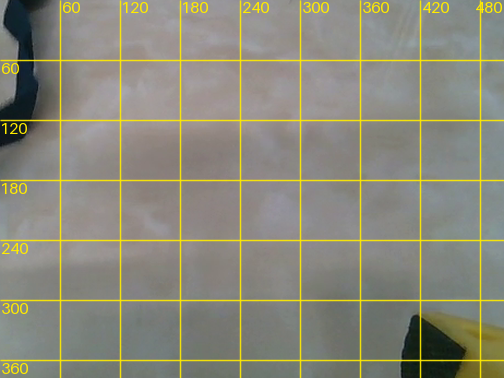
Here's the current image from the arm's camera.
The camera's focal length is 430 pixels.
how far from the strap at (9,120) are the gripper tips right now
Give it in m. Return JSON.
{"estimate_m": 0.140}

